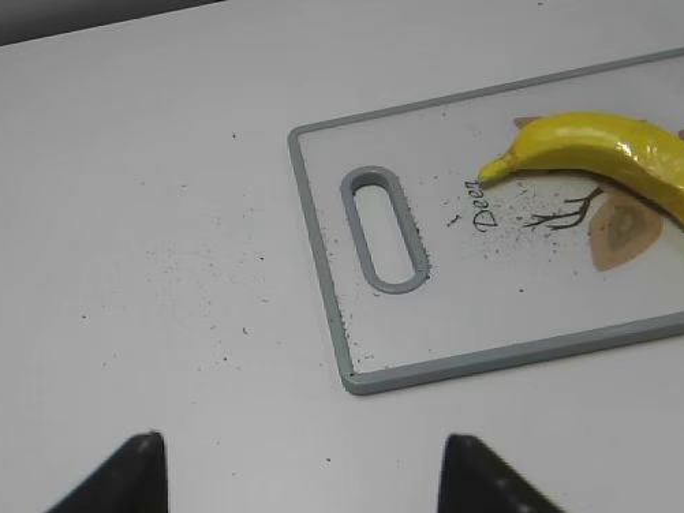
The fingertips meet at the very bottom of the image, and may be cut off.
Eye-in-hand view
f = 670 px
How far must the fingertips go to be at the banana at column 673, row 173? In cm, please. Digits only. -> 35.9
